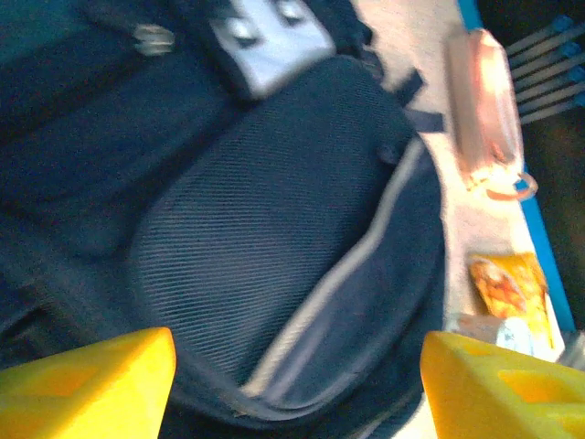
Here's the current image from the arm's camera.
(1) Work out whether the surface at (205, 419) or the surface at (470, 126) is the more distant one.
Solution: The more distant is the surface at (470, 126).
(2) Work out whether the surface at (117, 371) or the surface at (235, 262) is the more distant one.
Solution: The more distant is the surface at (235, 262).
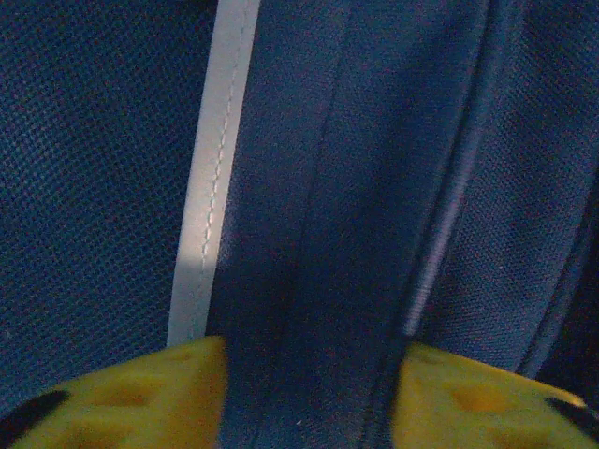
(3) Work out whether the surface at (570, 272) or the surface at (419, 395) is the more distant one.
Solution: The more distant is the surface at (570, 272).
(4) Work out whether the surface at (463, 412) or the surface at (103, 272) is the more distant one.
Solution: The more distant is the surface at (103, 272).
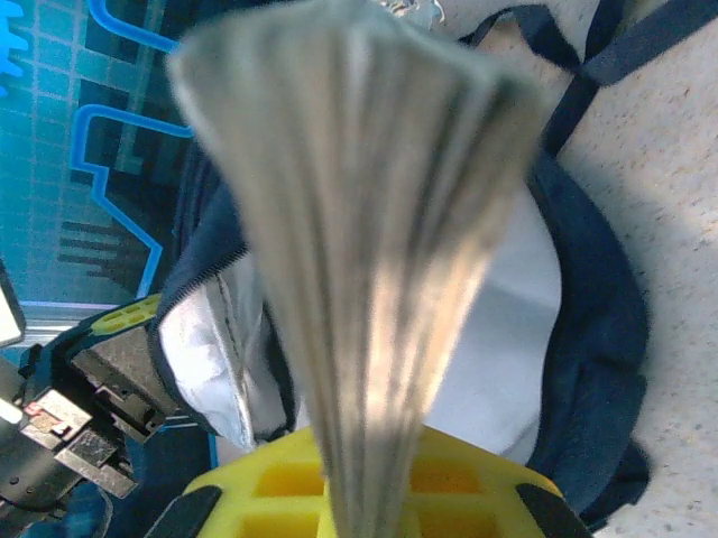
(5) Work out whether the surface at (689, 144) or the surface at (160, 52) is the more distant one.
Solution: The more distant is the surface at (160, 52).
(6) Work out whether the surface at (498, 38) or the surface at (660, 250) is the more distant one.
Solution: The more distant is the surface at (498, 38).
